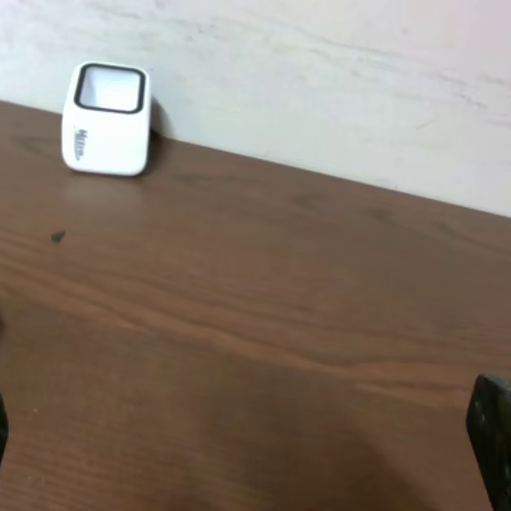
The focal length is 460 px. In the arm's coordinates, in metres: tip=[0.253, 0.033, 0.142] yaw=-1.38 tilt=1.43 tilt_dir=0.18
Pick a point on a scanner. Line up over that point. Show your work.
Scanner: pixel (107, 118)
Where the gripper would land: below the picture
Error right in the picture ≈ -0.120 m
Error up in the picture ≈ 0.407 m
Picture right, in the arm's axes = (cos(yaw), sin(yaw)) = (cos(-1.38), sin(-1.38)) = (0.190, -0.982)
Picture up, in the arm's axes = (-sin(yaw), cos(yaw)) = (0.982, 0.190)
Move = error right * picture right + error up * picture up = -0.120 * (0.190, -0.982) + 0.407 * (0.982, 0.190) = (0.377, 0.195) m
Target = tip + move = (0.253, 0.033) + (0.377, 0.195) = (0.630, 0.228) m
Length of the move = sqrt(0.377^2 + 0.195^2) = 0.424 m
Already lined up (within 0.02 m)? 0.424 >= 0.02, so no
